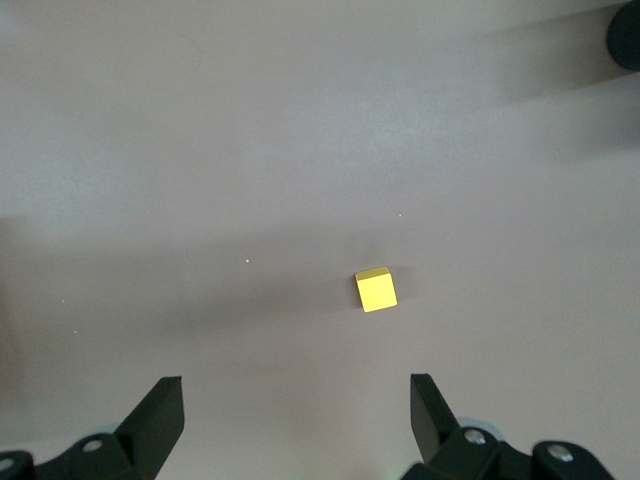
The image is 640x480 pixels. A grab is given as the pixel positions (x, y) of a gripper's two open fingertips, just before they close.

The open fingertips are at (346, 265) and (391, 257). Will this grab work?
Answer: No

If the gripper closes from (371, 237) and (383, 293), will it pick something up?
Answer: No

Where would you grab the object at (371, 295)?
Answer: [[352, 292], [397, 281]]

